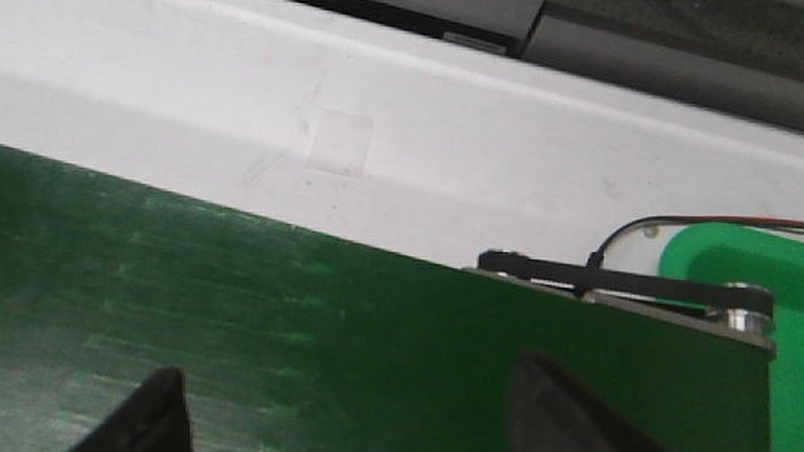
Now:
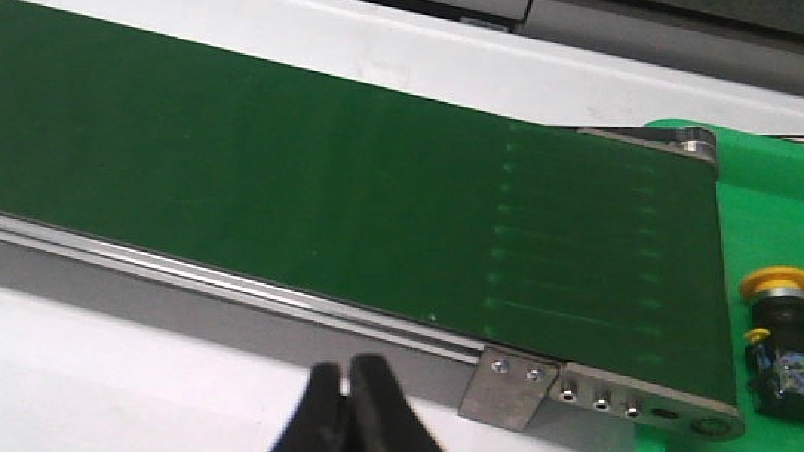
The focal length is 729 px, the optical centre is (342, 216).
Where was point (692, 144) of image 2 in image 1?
[741, 317]
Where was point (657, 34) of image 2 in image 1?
[700, 69]
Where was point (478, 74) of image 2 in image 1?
[461, 129]
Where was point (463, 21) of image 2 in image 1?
[447, 38]
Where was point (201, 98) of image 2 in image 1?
[54, 267]
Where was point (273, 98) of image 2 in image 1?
[161, 261]
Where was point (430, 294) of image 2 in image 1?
out of view
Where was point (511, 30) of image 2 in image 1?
[508, 51]
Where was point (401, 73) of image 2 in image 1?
[359, 130]
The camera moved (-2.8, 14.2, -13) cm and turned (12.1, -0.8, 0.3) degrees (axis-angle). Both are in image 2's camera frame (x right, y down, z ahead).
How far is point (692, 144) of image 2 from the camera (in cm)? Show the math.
Match in image 1: (741, 317)
Lens distortion: small
With the camera's turn undone = (741, 317) rotated by (-12.1, 0.8, -0.3) degrees = (777, 480)
Parallax in y = 480 − 144 = 336 px
Pixels from centre = 480 − 216 = 264 px
Depth = (focal length × move down − pixels from centre × move ahead) ÷ parallax = (729 × 14.2 − 264 × (-13)) ÷ 336 = (10351.8 − (-3432)) ÷ 336 = 13783.8 ÷ 336 = 41.0 cm
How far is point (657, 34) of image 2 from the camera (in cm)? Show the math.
Match in image 1: (700, 69)
Lens distortion: small
With the camera's turn undone = (700, 69) rotated by (-12.1, 0.8, -0.3) degrees = (705, 223)
Parallax in y = 223 − 34 = 189 px
Pixels from centre = 223 − 216 = 7 px
Depth = (focal length × move down − pixels from centre × move ahead) ÷ parallax = (729 × 14.2 − 7 × (-13)) ÷ 189 = (10351.8 − (-91)) ÷ 189 = 10442.8 ÷ 189 = 55.3 cm
